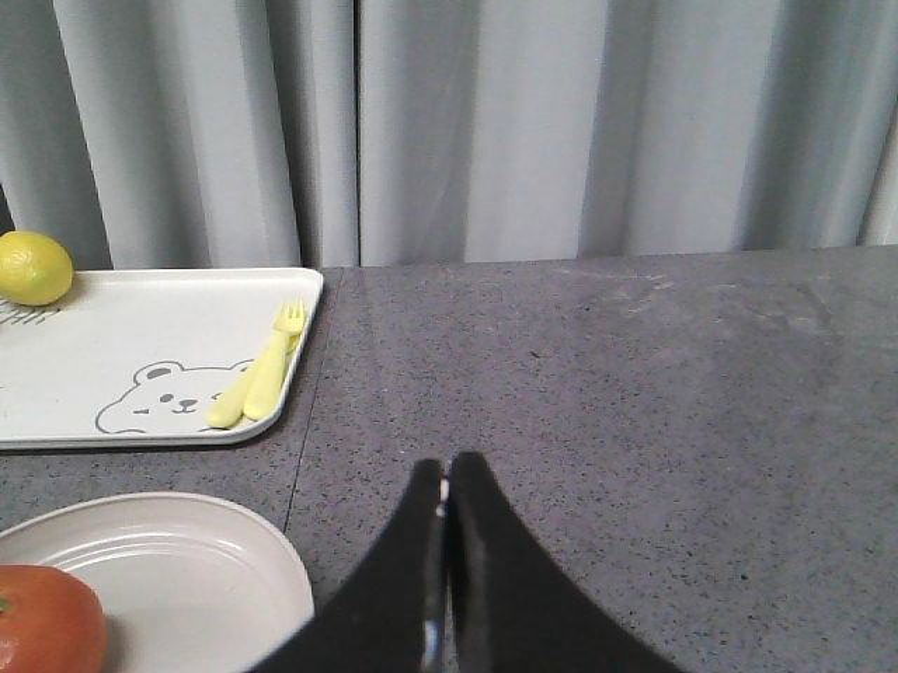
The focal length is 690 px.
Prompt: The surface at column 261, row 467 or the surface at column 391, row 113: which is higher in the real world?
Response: the surface at column 391, row 113

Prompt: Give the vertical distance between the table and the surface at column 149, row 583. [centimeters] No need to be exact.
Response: 0cm

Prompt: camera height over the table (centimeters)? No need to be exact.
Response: 28cm

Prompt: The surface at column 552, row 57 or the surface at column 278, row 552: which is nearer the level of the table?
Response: the surface at column 278, row 552

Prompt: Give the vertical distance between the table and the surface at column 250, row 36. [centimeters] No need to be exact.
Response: 22cm

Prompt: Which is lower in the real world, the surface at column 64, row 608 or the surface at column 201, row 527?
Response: the surface at column 201, row 527

